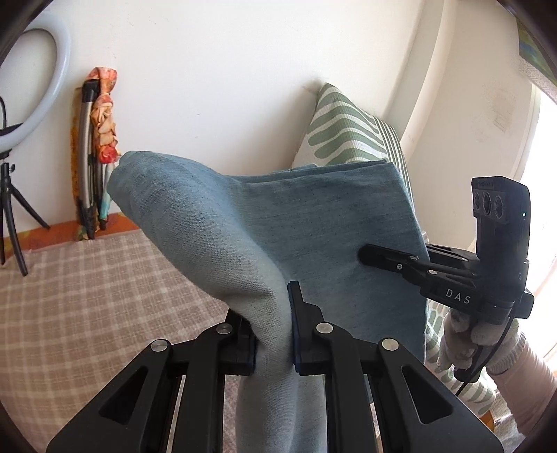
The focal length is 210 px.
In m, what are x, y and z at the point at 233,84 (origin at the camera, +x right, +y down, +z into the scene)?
(-0.093, -0.328, 0.396)

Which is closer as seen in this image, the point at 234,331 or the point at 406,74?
the point at 234,331

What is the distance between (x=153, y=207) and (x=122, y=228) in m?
0.405

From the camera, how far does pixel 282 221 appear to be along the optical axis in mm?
167

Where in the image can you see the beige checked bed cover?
(87, 296)

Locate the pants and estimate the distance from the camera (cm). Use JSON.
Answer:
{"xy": [279, 223], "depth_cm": 16.7}

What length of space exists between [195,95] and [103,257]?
370 mm

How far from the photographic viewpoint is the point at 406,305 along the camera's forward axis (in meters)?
0.152

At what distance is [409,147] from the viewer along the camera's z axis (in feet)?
2.996

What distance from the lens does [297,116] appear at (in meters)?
0.564

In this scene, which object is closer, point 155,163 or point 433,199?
point 155,163

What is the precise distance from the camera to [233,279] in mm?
77

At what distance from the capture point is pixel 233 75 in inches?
14.95

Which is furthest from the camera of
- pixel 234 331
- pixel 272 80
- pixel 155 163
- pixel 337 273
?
pixel 272 80

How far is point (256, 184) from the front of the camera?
0.545ft

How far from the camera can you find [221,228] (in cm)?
8.5

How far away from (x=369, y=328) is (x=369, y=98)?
867mm

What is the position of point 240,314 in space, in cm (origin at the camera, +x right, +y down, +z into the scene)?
(-1.4, 3.3, 7.9)

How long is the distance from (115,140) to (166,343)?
373mm
